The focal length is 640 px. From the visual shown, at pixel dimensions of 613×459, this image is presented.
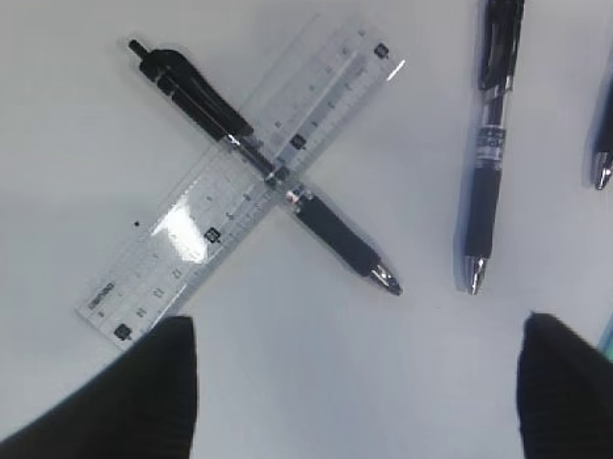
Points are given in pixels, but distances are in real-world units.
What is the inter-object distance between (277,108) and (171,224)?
64mm

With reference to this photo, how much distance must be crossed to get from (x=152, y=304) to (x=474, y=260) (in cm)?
13.2

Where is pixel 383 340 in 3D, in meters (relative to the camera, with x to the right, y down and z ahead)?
(0.032, 0.046, 0.271)

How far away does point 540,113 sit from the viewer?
0.284 meters

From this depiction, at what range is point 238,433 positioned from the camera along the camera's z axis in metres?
0.262

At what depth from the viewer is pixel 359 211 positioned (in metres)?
0.271

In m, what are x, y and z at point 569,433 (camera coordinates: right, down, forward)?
(0.039, 0.030, 0.096)

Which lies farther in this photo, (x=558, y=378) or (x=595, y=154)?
(x=595, y=154)

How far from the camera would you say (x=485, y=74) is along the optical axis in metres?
0.278

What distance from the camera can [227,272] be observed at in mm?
263

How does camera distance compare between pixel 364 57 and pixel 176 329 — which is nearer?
pixel 176 329

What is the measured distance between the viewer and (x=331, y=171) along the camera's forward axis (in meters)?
0.271

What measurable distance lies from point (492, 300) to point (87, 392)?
216 mm

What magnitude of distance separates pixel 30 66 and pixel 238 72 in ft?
0.259

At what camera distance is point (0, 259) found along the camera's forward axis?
0.831 ft

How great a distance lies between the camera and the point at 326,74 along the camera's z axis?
26.8 centimetres

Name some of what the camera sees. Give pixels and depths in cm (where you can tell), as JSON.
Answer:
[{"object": "clear ruler", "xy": [242, 180]}, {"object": "black pen", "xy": [334, 236], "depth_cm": 26.3}]

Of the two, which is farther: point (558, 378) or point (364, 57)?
point (364, 57)
